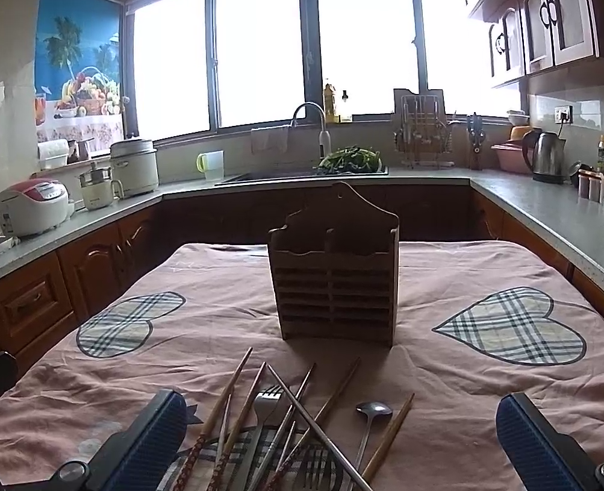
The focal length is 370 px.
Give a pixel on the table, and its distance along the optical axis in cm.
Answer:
(603, 403), 25.3 cm

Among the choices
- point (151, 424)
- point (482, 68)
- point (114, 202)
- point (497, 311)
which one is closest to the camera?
point (151, 424)

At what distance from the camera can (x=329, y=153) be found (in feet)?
6.427

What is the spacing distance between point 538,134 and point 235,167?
1.677 meters

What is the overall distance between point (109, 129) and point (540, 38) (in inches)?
100.29

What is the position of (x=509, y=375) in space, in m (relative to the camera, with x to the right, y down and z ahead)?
(0.218, 0.133, 0.329)

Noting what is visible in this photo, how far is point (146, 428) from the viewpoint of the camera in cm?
8.3

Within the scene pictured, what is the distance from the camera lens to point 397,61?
204.5 centimetres

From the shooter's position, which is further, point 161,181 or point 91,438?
point 161,181

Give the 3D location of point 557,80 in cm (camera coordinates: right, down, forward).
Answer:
(112.7, -79.9, 127.3)

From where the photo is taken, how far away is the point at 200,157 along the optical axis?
198.5cm

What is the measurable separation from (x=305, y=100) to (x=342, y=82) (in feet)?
0.843

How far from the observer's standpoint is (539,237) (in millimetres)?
730

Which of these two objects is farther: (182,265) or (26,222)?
(26,222)

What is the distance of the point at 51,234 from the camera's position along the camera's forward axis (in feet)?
3.945

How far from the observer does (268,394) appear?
13.63 inches

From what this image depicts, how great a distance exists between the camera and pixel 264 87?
2272 mm

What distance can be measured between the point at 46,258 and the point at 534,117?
250.0cm

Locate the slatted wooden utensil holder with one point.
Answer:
(335, 288)

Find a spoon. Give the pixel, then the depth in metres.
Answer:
(359,451), 0.269 metres
